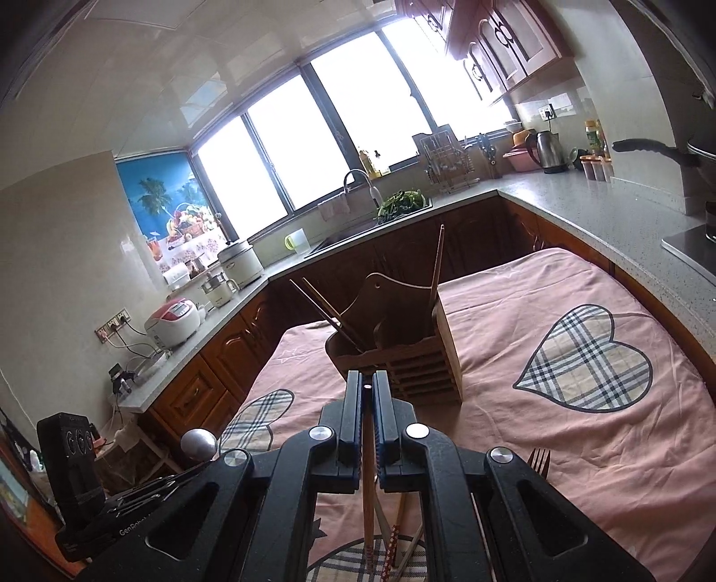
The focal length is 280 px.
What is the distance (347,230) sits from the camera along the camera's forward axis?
6.240 feet

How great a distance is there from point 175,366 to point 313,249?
3.776ft

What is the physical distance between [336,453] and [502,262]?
1.461 m

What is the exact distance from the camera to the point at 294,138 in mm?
1907

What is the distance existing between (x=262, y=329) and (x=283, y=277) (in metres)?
0.346

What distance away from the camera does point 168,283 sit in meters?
1.525

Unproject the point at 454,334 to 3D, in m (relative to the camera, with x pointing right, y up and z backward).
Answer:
(0.161, -0.049, -0.471)

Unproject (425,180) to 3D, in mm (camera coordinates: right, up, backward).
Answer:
(411, 850, -1678)

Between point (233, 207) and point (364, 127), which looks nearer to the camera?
point (364, 127)

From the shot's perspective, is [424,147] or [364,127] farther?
[364,127]

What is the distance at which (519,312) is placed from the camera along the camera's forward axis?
43.1cm

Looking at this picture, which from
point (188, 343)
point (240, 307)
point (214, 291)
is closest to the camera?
point (188, 343)

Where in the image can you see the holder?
[403,354]

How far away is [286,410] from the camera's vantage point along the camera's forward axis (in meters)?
0.483

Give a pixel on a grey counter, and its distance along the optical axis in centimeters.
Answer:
(582,215), 51.1 centimeters

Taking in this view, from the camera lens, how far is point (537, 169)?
1229mm

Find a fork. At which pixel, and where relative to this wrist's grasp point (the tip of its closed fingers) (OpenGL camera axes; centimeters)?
[538, 461], offset (17.9, -12.3, -8.0)

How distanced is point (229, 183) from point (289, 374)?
2.326 metres

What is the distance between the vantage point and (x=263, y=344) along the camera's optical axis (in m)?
1.502

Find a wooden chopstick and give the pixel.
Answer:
(368, 484)

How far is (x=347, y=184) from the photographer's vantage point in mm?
1866
